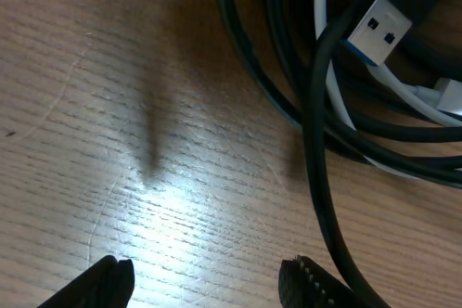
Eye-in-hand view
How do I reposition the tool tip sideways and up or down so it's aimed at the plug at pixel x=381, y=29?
It needs 4.4 centimetres right and 7.0 centimetres up.
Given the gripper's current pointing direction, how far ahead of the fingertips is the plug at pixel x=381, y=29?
Estimated 1.0 centimetres.
